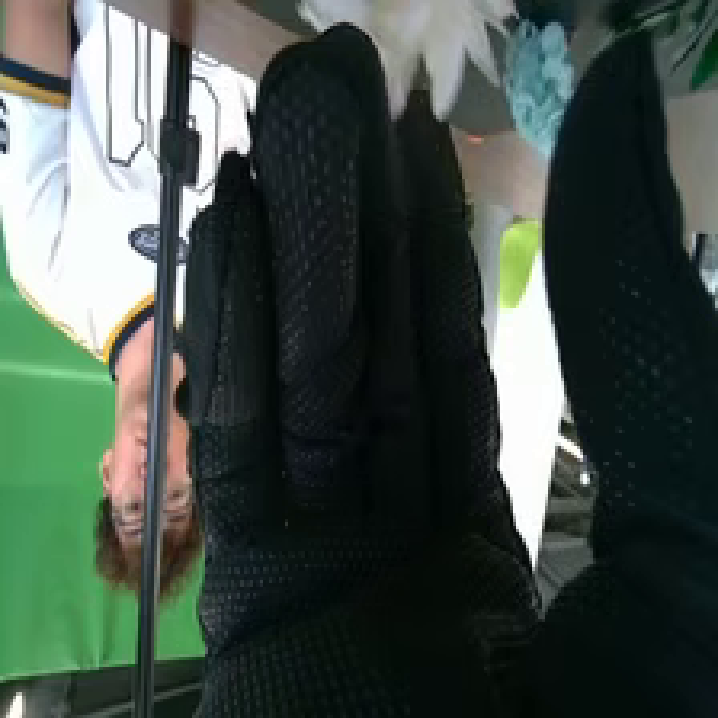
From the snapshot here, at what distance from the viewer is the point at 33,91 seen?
59.5cm

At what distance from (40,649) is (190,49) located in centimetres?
140.3

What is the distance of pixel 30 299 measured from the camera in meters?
0.662

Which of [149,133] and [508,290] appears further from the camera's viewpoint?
[508,290]

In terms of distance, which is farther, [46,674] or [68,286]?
[46,674]

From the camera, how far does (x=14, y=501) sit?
3.569 ft

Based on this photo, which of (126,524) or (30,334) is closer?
(126,524)

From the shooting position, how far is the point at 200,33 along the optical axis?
319 mm

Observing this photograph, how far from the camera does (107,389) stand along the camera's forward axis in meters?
1.147

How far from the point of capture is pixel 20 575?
44.30 inches

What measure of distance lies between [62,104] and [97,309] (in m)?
0.206

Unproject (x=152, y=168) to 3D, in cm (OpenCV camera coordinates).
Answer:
(-37.8, -19.0, 64.5)

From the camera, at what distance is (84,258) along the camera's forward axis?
66.0 cm

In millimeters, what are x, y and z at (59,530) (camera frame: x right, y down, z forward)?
(-978, 316, 1157)

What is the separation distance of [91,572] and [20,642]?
209mm

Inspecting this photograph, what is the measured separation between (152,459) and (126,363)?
15.89 inches

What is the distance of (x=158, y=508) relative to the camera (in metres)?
0.397
